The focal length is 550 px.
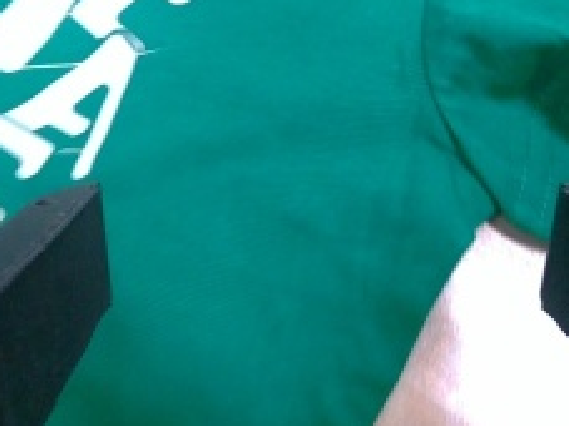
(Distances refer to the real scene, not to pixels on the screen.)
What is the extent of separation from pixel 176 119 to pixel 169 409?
74mm

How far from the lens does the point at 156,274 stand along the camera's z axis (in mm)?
137

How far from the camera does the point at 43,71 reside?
152 millimetres

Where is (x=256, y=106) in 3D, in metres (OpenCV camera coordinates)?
(-0.008, -0.030, 0.150)

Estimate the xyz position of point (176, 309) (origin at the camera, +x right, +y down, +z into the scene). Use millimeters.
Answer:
(-26, 23, 135)

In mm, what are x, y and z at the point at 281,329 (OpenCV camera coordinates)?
(-1, 28, 134)

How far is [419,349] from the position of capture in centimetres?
13.5

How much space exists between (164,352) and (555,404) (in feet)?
0.309

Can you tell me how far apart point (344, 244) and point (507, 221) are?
0.044 meters

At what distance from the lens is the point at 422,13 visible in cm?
16.0

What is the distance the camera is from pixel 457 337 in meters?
0.137

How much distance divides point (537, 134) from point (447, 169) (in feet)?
0.093

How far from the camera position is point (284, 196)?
0.471 ft

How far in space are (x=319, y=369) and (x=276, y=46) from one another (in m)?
0.089

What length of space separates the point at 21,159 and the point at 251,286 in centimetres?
7.1

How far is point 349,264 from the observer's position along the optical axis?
5.48 inches

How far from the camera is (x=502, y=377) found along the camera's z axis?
0.135m

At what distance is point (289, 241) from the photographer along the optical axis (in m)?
0.140
